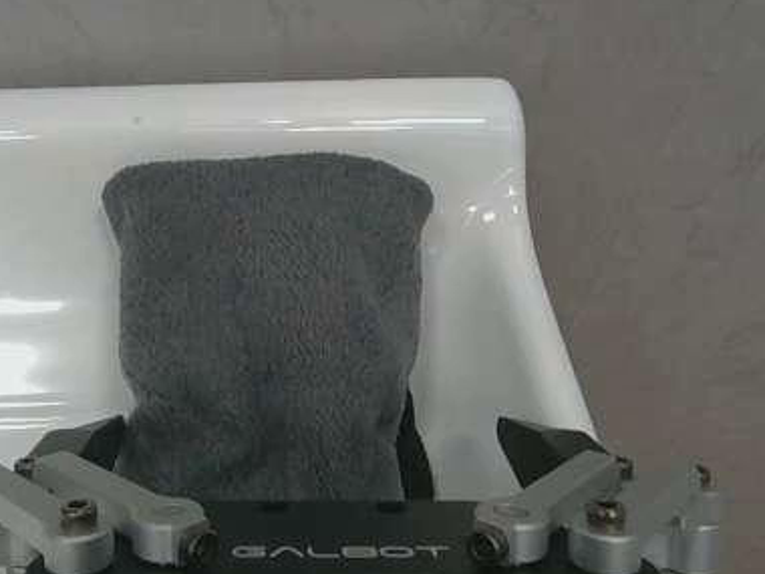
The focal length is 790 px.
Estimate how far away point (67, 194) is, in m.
0.250
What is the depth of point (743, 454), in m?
0.553
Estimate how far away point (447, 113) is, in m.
0.258
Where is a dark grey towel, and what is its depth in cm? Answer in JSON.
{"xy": [272, 280], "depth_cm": 20.8}
